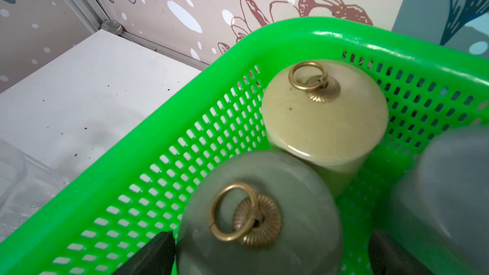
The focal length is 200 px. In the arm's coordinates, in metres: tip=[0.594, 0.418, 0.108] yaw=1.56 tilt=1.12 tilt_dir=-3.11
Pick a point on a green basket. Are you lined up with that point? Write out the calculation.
Green basket: pixel (446, 89)
Where the gripper would land if it went straight down: (271, 241)
Error right in the image ≈ 0.121 m
Error up in the image ≈ 0.088 m
Image right, in the arm's axes = (cos(yaw), sin(yaw)) = (cos(1.56), sin(1.56)) = (0.011, 1.000)
Image up, in the arm's axes = (-sin(yaw), cos(yaw)) = (-1.000, 0.011)
Move = error right · image right + error up · image up = 0.121 · (0.011, 1.000) + 0.088 · (-1.000, 0.011) = (-0.087, 0.122) m
New position = tip + move = (0.594, 0.418) + (-0.087, 0.122) = (0.507, 0.540) m
Length of the move = √((-0.087)² + 0.122²) = 0.150 m
Lined up (within 0.02 m)? 0.150 ≥ 0.02, so no
